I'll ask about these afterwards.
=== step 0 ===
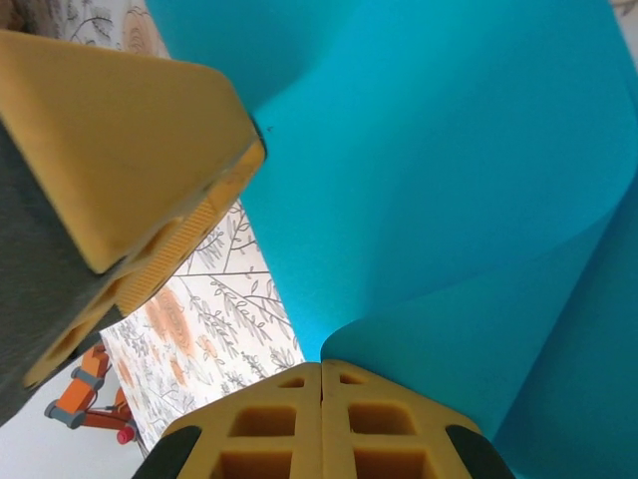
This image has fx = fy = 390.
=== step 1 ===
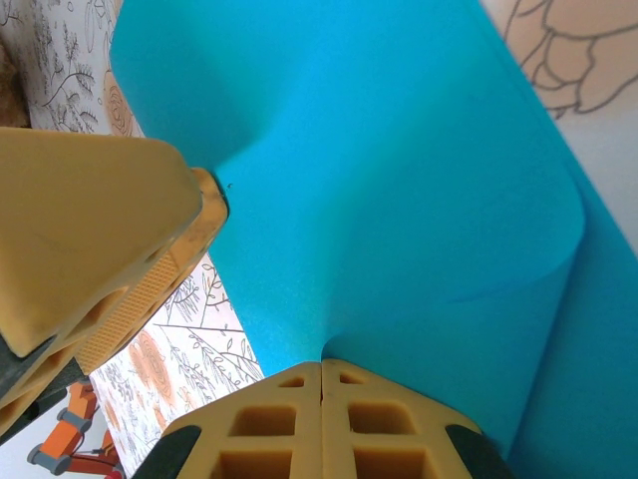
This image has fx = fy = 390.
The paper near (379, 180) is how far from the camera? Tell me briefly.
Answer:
6.6 centimeters, roughly.
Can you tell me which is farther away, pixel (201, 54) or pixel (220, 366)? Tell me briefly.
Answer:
Pixel (220, 366) is farther.
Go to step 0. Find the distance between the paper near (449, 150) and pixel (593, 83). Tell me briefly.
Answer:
Best guess: 2.1 centimeters.
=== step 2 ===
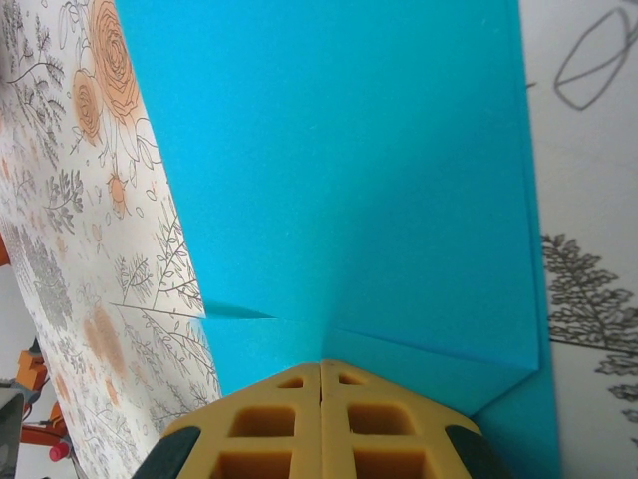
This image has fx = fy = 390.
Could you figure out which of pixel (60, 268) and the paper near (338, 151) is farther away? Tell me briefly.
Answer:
Farther: pixel (60, 268)
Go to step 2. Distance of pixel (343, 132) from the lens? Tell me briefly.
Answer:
Roughly 7.2 centimeters from the viewpoint.
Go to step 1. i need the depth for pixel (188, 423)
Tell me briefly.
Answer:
Maybe 6.5 centimeters.
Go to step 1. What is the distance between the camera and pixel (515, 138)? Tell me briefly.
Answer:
Roughly 4.9 centimeters from the viewpoint.
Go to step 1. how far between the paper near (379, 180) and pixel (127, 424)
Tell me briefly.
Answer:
Best guess: 41.1 centimeters.
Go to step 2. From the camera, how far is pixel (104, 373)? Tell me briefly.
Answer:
That's 27.0 centimeters.
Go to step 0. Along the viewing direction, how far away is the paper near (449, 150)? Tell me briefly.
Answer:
It's roughly 6.4 centimeters from the lens.
